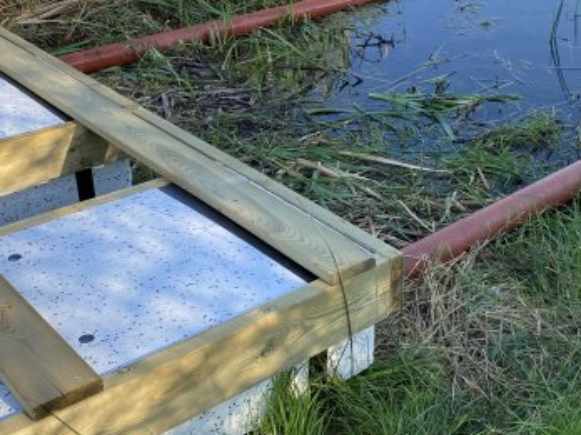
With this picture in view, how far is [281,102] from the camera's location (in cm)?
404

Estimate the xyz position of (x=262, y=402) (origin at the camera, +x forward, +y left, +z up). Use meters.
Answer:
(1.95, 0.05, -0.38)

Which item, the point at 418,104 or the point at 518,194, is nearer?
the point at 518,194

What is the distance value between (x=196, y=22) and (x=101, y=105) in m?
2.23

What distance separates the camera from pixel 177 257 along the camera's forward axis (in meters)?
2.01

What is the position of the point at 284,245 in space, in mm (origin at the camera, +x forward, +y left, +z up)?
(2008, 10, -60)

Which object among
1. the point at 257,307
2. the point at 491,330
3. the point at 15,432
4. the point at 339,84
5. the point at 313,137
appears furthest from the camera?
the point at 339,84

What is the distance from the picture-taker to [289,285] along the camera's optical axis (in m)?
1.91

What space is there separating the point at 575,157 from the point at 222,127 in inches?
54.8

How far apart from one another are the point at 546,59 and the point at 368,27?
3.28 ft

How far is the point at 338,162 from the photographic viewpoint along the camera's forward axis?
3.39 meters

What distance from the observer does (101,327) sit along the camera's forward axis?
1802mm

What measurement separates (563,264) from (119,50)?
2.37 metres

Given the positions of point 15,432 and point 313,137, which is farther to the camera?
point 313,137

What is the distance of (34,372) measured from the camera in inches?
63.3

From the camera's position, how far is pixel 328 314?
74.9 inches

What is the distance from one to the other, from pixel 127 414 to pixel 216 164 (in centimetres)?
85

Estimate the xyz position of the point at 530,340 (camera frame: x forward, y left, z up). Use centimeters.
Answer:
(233, -61, -31)

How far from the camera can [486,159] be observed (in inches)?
133

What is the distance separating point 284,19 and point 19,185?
250 cm

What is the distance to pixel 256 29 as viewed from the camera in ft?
15.1

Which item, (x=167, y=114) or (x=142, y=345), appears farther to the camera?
(x=167, y=114)

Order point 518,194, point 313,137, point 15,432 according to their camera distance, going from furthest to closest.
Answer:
point 313,137 → point 518,194 → point 15,432
